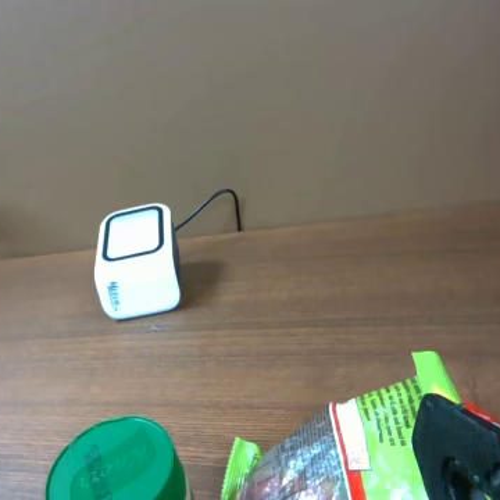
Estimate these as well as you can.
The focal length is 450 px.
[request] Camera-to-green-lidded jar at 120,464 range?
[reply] 8.7 inches
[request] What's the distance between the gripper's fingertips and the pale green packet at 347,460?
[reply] 6.7 inches
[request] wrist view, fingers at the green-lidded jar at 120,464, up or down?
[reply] down
